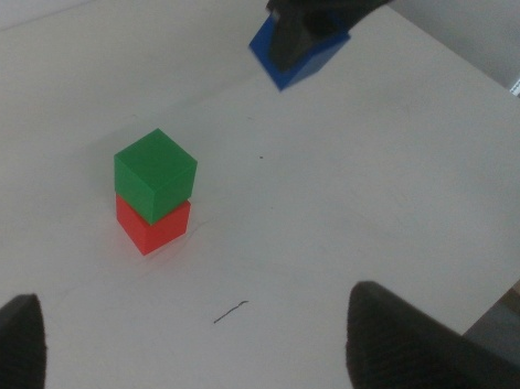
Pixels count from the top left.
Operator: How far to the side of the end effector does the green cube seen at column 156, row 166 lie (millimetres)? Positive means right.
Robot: -27
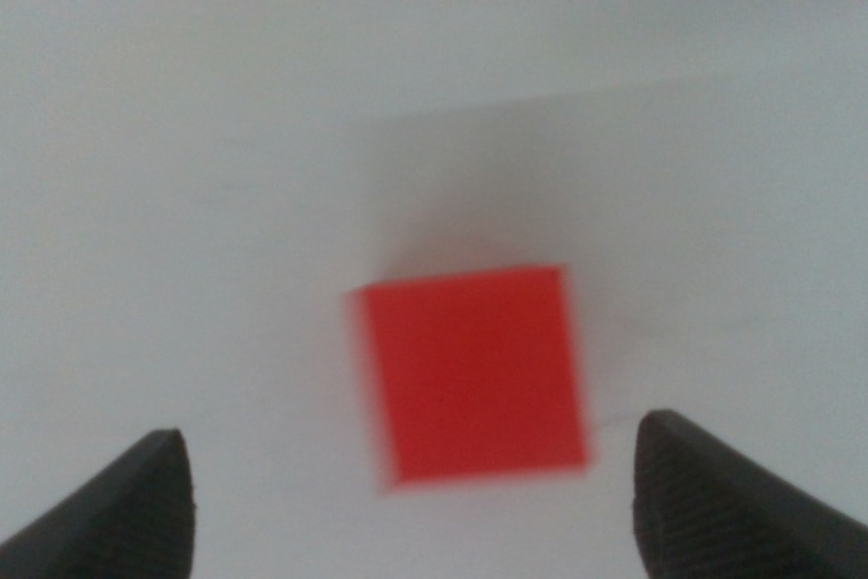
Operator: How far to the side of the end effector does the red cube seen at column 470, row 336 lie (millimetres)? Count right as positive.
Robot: 12
